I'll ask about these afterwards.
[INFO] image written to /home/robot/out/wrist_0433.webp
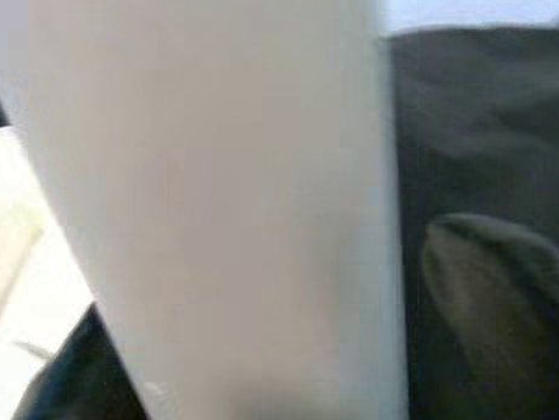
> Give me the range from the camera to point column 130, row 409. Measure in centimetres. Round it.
6 cm
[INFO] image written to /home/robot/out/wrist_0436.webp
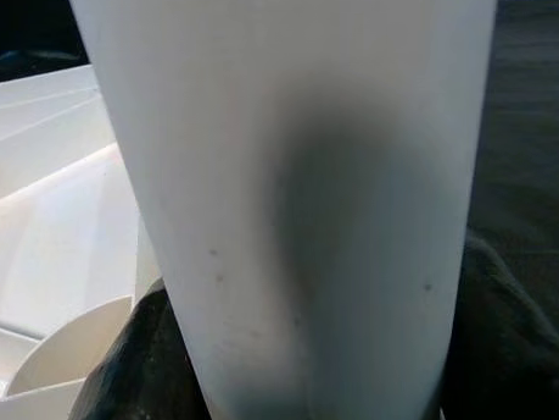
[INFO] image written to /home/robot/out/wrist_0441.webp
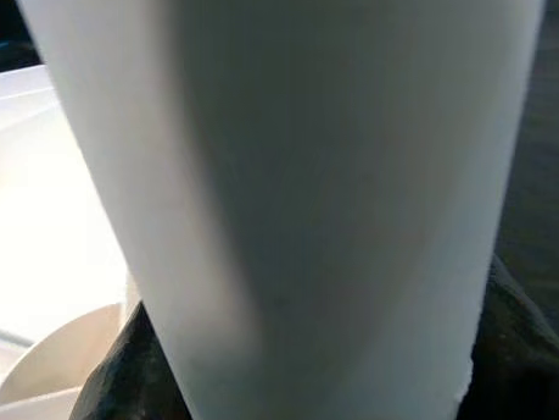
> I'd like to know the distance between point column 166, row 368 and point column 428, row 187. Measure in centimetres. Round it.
4 cm
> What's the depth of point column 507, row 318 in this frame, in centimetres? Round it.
6 cm
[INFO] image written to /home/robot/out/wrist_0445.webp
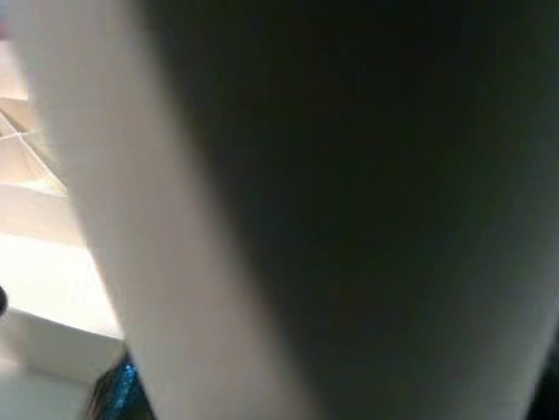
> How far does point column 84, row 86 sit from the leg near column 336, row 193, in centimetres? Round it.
3 cm
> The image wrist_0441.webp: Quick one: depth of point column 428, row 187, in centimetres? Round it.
5 cm
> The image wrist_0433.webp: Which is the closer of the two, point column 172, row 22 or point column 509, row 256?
Point column 172, row 22
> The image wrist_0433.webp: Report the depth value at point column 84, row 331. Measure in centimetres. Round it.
7 cm
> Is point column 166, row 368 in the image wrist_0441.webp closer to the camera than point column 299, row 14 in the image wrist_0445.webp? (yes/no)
No
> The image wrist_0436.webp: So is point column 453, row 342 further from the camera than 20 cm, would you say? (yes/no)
No
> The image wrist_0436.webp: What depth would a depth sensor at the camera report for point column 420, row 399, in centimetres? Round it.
6 cm
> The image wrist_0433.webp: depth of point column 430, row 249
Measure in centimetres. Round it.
10 cm
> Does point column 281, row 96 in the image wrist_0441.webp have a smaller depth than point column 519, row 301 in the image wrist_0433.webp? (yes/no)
Yes
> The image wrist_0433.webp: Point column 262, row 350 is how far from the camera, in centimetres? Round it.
6 cm
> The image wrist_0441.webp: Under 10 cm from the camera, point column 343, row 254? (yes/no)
Yes
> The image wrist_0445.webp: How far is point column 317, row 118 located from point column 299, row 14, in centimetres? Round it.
1 cm
